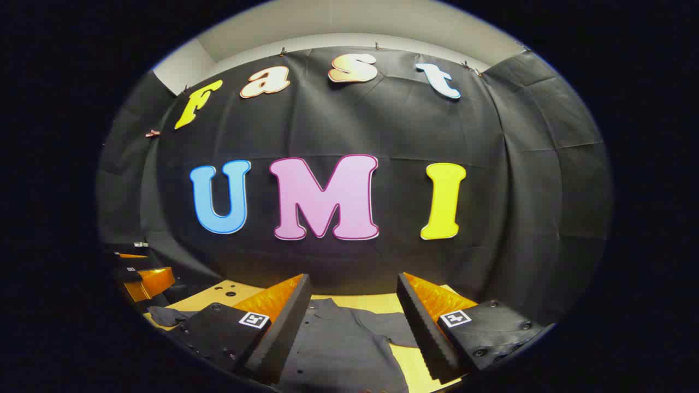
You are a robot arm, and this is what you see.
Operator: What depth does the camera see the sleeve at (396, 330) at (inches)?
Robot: about 14.6 inches
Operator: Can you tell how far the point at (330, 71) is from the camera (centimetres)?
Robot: about 51.4 centimetres
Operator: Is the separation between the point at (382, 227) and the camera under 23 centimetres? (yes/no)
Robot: no
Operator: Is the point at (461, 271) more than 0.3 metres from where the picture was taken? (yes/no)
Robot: yes
